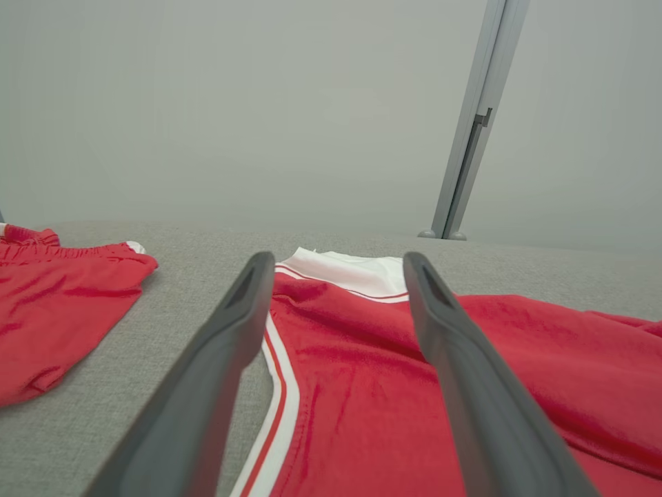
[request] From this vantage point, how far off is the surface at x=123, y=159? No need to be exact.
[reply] Approximately 0.67m.
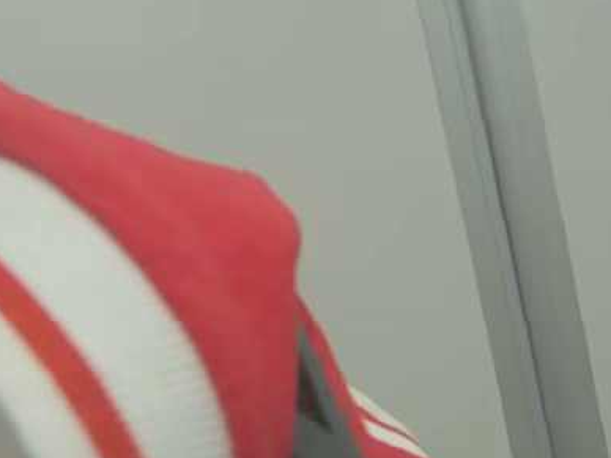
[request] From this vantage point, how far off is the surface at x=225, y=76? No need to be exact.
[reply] Approximately 0.50m.
